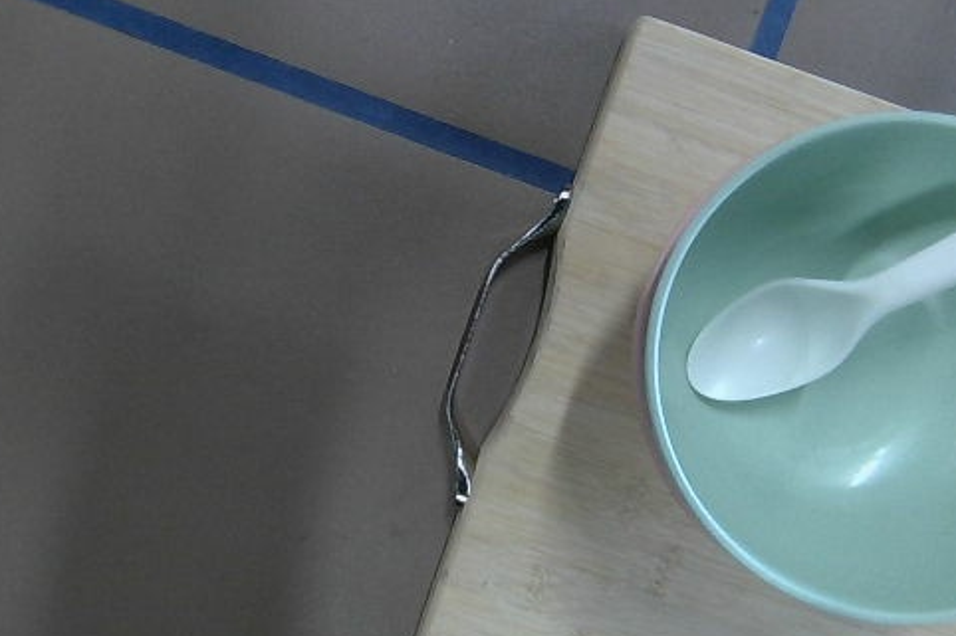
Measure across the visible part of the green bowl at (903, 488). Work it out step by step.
Actual span ≈ 13.2 cm
Edge pixels: (860, 117), (860, 617)
Span in pixels = 617 - 117 = 500 px
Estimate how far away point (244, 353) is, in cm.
31.9
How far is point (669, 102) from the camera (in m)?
0.307
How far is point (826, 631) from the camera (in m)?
0.319
